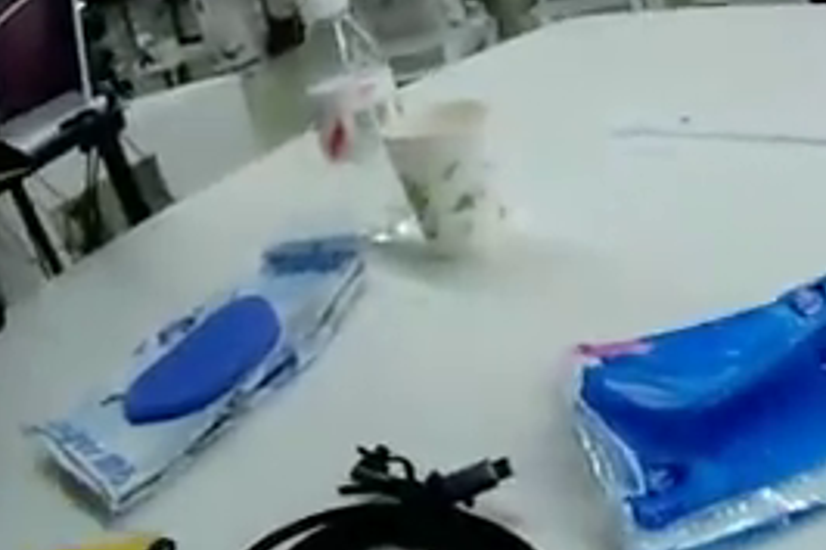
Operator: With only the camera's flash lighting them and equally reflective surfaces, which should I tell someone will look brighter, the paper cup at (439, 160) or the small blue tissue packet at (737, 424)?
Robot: the small blue tissue packet
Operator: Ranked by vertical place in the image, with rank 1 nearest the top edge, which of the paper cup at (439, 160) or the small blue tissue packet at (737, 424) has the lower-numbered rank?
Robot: the paper cup
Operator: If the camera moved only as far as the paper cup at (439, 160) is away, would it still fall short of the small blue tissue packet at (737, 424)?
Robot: no
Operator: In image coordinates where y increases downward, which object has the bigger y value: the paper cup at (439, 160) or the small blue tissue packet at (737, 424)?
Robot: the small blue tissue packet
